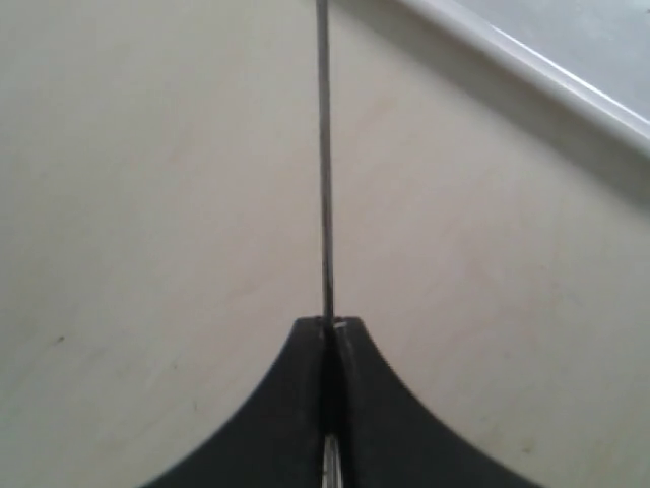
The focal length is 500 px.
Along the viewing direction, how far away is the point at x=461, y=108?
I'd estimate 215 mm.

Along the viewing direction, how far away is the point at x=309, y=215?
I'd estimate 206 mm.

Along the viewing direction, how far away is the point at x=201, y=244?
I'd estimate 205 mm.

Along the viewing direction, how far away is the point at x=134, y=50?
I'd estimate 236 mm.

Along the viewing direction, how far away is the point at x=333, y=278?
I'd estimate 197 mm.

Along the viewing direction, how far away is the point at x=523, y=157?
I'd estimate 207 mm.

